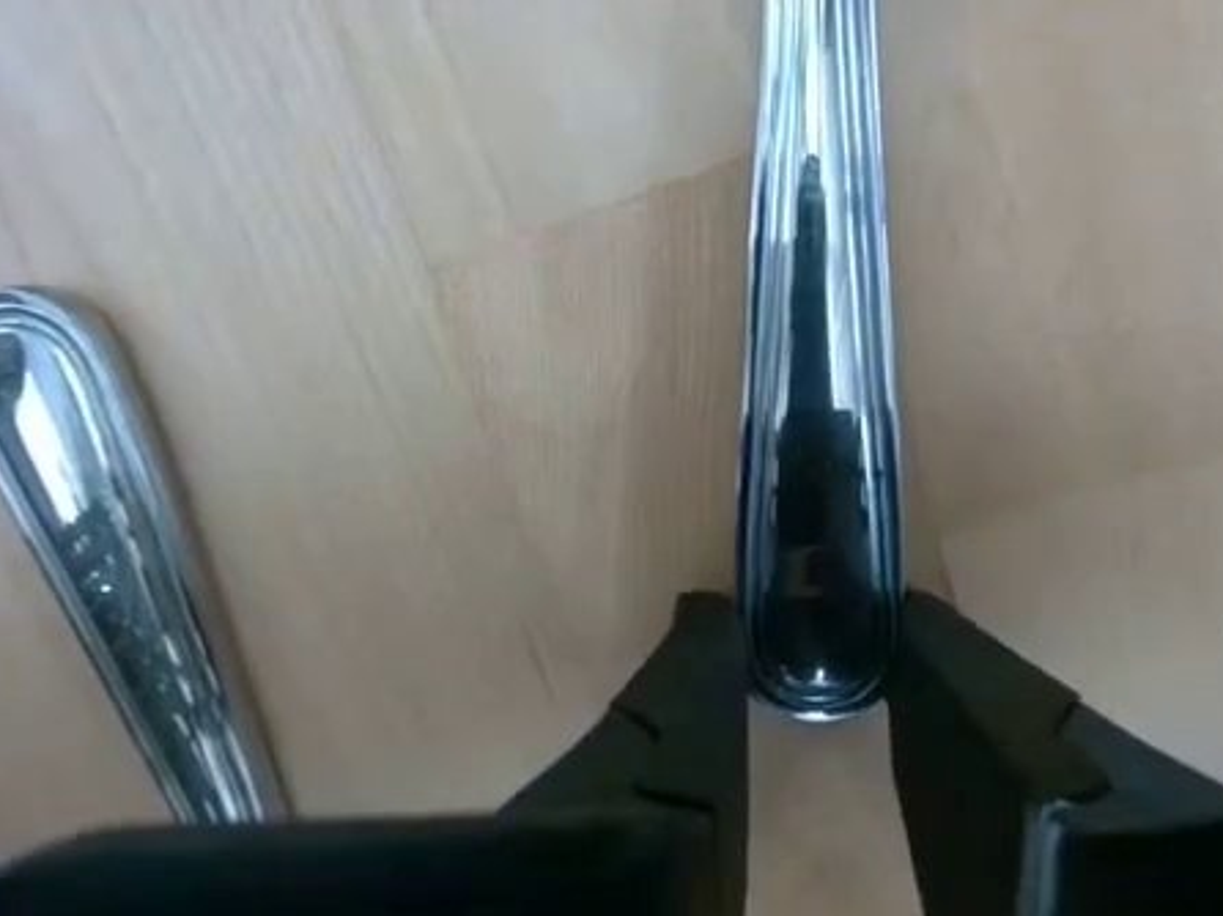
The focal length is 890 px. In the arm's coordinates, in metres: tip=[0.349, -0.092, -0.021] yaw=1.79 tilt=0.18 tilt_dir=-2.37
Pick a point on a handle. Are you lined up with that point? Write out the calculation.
Handle: pixel (813, 645)
Where the gripper would land: (816, 639)
Offset right in the picture ≈ -0.001 m
Offset up in the picture ≈ 0.005 m
Picture right, in the arm's axes = (cos(yaw), sin(yaw)) = (cos(1.79), sin(1.79)) = (-0.217, 0.976)
Picture up, in the arm's axes = (-sin(yaw), cos(yaw)) = (-0.976, -0.217)
Move = offset right · picture right + offset up · picture up = -0.001 · (-0.217, 0.976) + 0.005 · (-0.976, -0.217) = (-0.005, -0.002) m
Target = tip + move = (0.349, -0.092) + (-0.005, -0.002) = (0.344, -0.094) m
Distance to move = √((-0.005)² + (-0.002)²) = 0.005 m
Lined up (within 0.02 m)? 0.005 < 0.02, so yes
